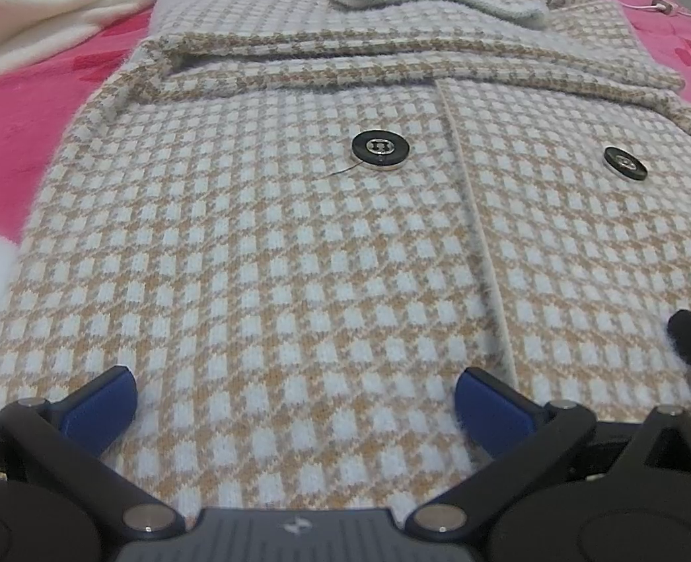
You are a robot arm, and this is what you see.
[INFO] estimated 3D distance, the surface at x=92, y=267 to the tan-and-white houndstooth knit cardigan seen at x=291, y=229: 8.3 cm
[INFO] estimated 3D distance, the surface at x=429, y=404 to the surface at x=437, y=300: 4.3 cm
[INFO] estimated 3D distance, the surface at x=235, y=41 to the surface at x=448, y=291: 21.0 cm
[INFO] estimated 3D distance, the surface at x=59, y=27 to the surface at x=373, y=51: 29.0 cm
[INFO] camera proximity the surface at x=373, y=51 vs the tan-and-white houndstooth knit cardigan seen at x=291, y=229: the tan-and-white houndstooth knit cardigan seen at x=291, y=229
[INFO] range to the surface at x=235, y=41: 27.7 cm
